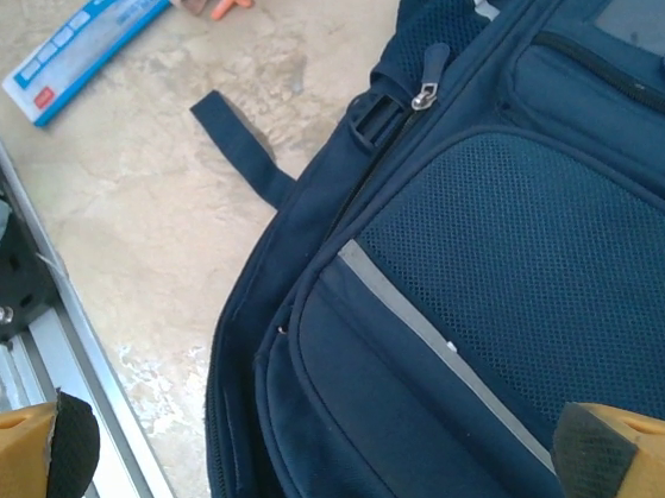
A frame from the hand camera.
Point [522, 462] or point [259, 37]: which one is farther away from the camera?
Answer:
point [259, 37]
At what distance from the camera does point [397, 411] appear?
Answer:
about 178 millimetres
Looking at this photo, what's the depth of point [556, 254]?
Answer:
about 185 millimetres
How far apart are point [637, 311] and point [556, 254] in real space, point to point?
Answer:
about 34 millimetres
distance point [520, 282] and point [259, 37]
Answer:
about 288 millimetres
